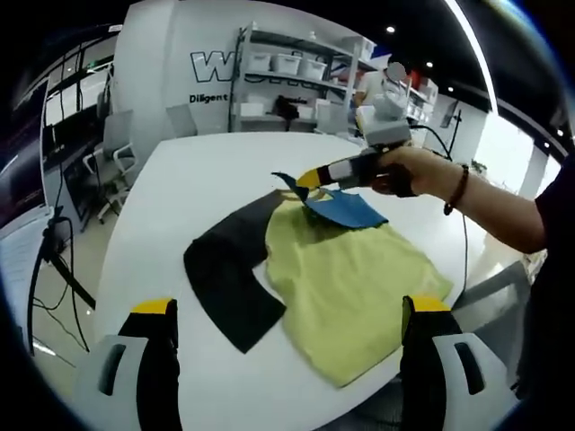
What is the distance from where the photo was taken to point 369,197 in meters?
0.57

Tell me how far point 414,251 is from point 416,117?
438.2 cm

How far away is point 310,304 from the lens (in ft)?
0.86

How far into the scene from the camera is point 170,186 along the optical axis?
0.47 metres

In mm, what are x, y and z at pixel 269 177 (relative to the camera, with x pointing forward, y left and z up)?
(582, 68, 121)

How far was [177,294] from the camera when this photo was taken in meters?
0.24

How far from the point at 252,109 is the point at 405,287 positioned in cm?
218.7

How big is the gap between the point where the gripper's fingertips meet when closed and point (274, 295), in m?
0.16

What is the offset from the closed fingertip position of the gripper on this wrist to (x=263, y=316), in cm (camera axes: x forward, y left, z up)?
(11.2, 3.6, -8.8)

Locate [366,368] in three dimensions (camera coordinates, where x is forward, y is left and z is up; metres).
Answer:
(0.182, -0.101, -0.208)

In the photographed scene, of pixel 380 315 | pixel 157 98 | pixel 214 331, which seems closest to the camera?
pixel 214 331

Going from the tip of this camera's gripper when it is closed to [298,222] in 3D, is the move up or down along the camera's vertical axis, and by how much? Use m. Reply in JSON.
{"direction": "up", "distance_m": 0.038}

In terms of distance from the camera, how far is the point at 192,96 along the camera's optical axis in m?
1.88

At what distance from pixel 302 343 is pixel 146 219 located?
0.41 metres

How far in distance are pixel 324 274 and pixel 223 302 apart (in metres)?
0.17

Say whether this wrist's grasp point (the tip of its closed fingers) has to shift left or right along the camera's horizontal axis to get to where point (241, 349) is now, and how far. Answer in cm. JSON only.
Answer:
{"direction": "left", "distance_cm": 6.2}

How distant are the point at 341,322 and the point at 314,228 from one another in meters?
0.20

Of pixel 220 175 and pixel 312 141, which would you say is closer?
pixel 220 175

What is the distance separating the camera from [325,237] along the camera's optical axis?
0.38 metres

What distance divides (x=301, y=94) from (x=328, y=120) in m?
0.78

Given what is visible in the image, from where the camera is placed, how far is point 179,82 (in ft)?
5.40

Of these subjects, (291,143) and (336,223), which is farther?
(291,143)

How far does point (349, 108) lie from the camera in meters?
2.33

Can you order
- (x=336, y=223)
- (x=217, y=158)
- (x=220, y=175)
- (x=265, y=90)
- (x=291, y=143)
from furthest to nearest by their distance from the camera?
1. (x=265, y=90)
2. (x=291, y=143)
3. (x=217, y=158)
4. (x=220, y=175)
5. (x=336, y=223)

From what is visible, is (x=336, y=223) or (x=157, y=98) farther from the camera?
(x=157, y=98)

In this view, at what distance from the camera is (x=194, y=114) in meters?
2.03

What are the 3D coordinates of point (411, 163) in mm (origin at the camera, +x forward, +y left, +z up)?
(217, -165, 72)
